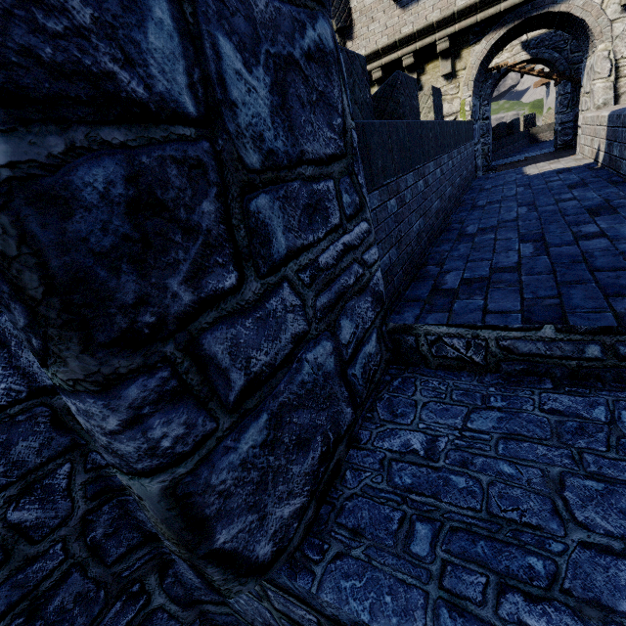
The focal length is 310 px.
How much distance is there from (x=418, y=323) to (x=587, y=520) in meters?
1.59

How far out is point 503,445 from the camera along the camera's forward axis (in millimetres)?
2016

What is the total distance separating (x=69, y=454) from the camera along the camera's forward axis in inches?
83.4

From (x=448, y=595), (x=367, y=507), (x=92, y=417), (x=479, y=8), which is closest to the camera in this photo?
(x=92, y=417)

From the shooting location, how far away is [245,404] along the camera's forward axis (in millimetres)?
1394

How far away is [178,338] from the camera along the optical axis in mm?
1121

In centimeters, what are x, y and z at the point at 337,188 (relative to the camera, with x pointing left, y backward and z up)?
(-17, -214, 85)

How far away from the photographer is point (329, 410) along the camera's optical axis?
6.63 ft

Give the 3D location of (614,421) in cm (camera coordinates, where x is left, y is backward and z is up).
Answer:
(-189, -196, -68)

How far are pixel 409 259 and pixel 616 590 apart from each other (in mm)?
3012

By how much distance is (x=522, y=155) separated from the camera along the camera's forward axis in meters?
17.1

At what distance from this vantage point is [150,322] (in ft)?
3.39

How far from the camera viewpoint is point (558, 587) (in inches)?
53.6

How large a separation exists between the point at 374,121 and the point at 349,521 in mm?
3125

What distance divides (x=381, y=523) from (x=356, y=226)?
6.44 ft

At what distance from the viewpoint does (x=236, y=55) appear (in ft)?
4.48

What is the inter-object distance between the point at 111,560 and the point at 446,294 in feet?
12.0

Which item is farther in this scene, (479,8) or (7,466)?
(479,8)

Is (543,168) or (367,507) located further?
(543,168)

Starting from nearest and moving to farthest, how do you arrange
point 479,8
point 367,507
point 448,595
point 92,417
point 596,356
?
1. point 92,417
2. point 448,595
3. point 367,507
4. point 596,356
5. point 479,8

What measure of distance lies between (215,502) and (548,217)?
5.40 meters

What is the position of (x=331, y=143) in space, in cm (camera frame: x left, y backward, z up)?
(-12, -207, 112)

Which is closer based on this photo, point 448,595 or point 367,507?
point 448,595
